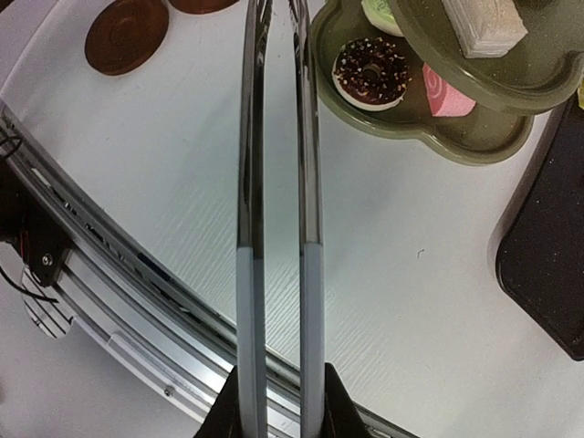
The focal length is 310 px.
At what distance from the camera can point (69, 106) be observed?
29.7 cm

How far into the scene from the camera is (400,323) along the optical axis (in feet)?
0.915

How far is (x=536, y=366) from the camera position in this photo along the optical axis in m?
0.268

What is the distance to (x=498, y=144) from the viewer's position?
25.8 centimetres

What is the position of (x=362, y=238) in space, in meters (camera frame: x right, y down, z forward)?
(0.070, 0.017, 0.279)

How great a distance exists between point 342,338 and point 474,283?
0.144 metres

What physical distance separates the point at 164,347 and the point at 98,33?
1.199 feet

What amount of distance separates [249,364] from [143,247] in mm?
271

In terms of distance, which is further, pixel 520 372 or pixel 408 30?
pixel 520 372

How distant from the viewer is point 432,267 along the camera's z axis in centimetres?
27.5

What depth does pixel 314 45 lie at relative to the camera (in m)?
0.262

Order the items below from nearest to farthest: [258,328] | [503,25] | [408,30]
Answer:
[258,328] < [503,25] < [408,30]

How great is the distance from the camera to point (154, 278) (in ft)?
0.962

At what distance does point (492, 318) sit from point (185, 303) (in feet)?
1.046

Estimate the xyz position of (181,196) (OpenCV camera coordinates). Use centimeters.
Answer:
(-10.0, -2.2, 29.0)

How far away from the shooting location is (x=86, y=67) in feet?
0.963

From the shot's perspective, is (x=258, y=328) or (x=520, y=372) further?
(x=520, y=372)

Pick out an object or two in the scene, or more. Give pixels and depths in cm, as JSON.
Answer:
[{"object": "pink roll", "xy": [447, 96], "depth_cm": 23.1}, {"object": "metal rail", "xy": [110, 302], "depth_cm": 28.8}, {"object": "chocolate donut", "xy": [371, 69], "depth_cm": 24.9}, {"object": "black tray", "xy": [547, 265], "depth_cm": 26.4}]
